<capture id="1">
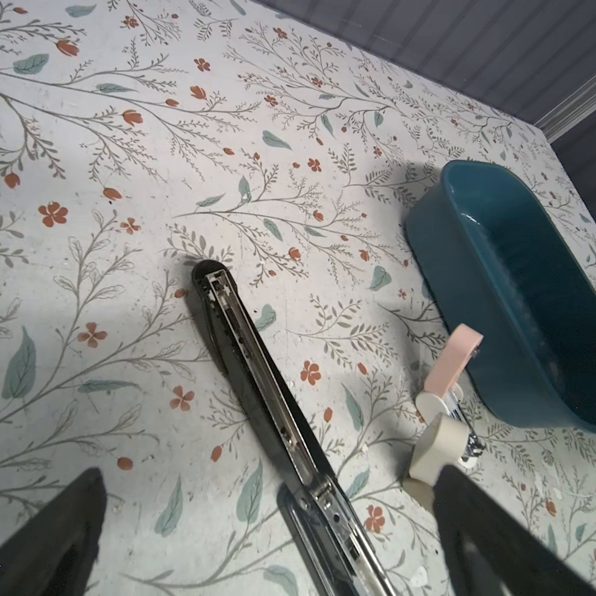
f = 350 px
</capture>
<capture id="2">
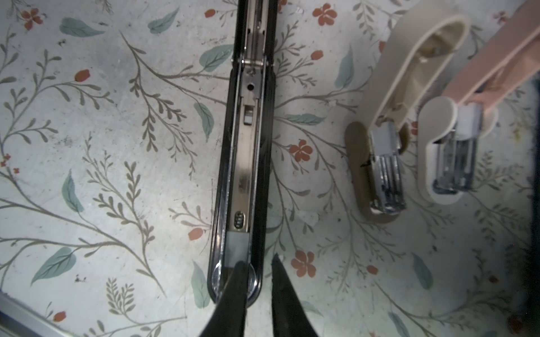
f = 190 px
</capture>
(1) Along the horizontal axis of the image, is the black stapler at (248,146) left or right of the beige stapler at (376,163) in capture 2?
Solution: Left.
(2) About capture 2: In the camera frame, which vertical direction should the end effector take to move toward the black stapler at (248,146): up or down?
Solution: Up.
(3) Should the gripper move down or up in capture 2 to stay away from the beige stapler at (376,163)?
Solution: Down.
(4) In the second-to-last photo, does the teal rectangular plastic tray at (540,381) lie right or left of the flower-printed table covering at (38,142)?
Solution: Right.
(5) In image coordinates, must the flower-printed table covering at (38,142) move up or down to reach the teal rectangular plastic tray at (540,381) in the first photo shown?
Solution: Down.
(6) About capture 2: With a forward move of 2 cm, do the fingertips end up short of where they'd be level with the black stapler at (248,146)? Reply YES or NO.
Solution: YES.
